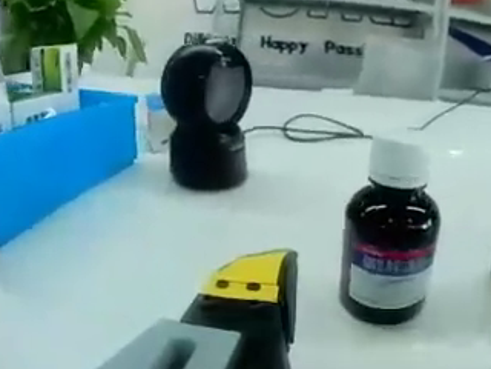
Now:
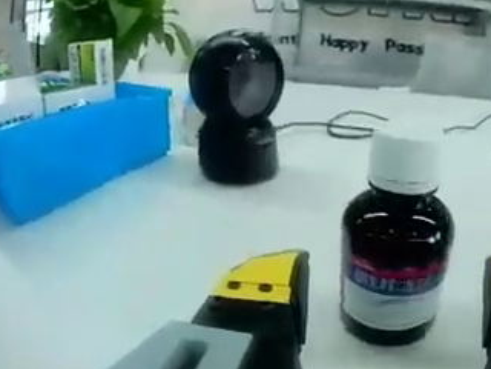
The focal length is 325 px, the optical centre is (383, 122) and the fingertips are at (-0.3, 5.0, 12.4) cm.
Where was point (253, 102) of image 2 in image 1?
[224, 108]
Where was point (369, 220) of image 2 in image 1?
[371, 212]
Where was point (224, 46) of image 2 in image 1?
[197, 55]
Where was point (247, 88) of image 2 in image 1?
[219, 95]
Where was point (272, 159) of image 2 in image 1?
[241, 164]
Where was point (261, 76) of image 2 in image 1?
[231, 82]
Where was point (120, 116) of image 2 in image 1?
[89, 125]
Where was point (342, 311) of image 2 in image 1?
[345, 294]
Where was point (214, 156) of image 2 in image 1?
[186, 163]
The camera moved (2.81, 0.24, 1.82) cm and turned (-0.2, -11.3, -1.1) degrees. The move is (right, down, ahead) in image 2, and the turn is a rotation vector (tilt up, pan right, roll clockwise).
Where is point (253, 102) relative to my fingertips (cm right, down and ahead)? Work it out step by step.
In image 1: (224, 108)
Lens distortion: too large to triangulate
Estimated depth ≈ 27.6 cm
Right of the camera ≈ -11.7 cm
Down from the camera ≈ -1.8 cm
Offset = (right, down, depth) - fingertips = (-11.7, -1.8, 27.6) - (-0.3, 5.0, 12.4) = (-11.4, -6.8, 15.2) cm
Between the fingers? no
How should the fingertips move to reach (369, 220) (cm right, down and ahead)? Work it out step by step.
In image 1: (371, 212)
Lens distortion: small
Without the rotation = (371, 212) rotated by (0.2, 11.3, 1.1) degrees = (434, 212)
Shift in x = 434 - 369 = 65 px
Pixels from centre = 434 - 383 = 51 px
Depth = (focal length × move right - pixels from centre × move ahead) / shift = (325 × 2.81 - 51 × 1.82) / 65 = (913.25 - 92.82) / 65 = 820.43 / 65 = 12.6 cm
Right of the camera = (x - centre x) × depth / focal length = (369 - 383) × 12.6 / 325 = -0.5 cm
Down from the camera = (y - centre y) × depth / focal length = (220 - 122) × 12.6 / 325 = 3.8 cm
Offset = (right, down, depth) - fingertips = (-0.5, 3.8, 12.6) - (-0.3, 5.0, 12.4) = (-0.2, -1.2, 0.2) cm
Between the fingers? maybe
